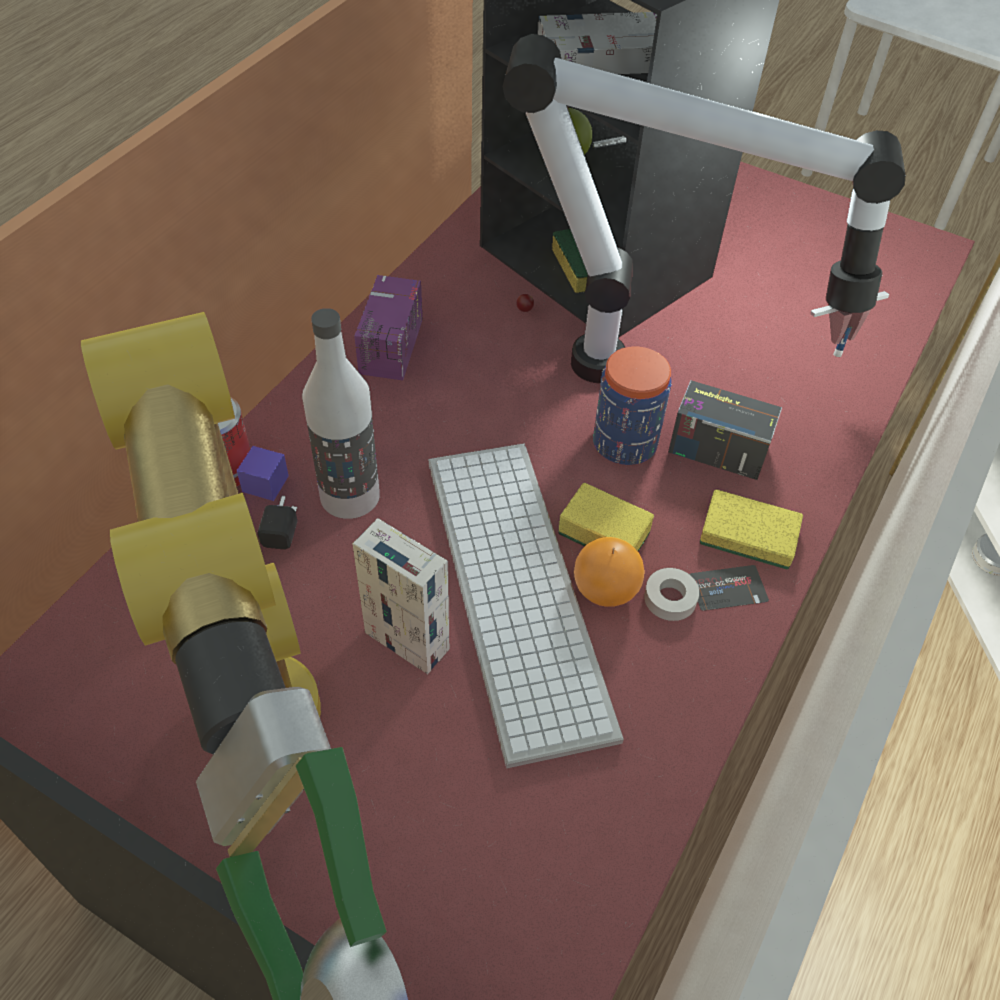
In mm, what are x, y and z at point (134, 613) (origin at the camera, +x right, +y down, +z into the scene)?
(-262, 81, 744)

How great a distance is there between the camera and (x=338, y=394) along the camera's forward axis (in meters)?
1.15

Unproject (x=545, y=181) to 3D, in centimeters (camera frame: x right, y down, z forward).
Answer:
(6.5, -45.4, 148.1)

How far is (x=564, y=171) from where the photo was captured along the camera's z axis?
1.22 meters

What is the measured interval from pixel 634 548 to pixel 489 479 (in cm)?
22.3

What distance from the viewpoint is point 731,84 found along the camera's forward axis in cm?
132.1

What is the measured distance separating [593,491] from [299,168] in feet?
2.47

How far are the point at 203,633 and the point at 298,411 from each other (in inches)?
28.57

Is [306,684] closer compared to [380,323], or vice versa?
[306,684]

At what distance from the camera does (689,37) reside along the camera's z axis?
119.9 centimetres

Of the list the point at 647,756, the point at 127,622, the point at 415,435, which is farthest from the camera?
the point at 415,435

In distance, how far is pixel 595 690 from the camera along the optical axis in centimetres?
115.1

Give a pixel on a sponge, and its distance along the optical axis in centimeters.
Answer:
[751, 529], 128.3 centimeters

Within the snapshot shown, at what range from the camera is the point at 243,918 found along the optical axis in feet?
2.32

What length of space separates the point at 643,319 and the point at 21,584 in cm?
97.7

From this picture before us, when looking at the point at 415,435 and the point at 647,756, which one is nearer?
the point at 647,756

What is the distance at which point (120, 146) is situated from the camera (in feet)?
4.32

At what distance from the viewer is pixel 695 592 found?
1232mm
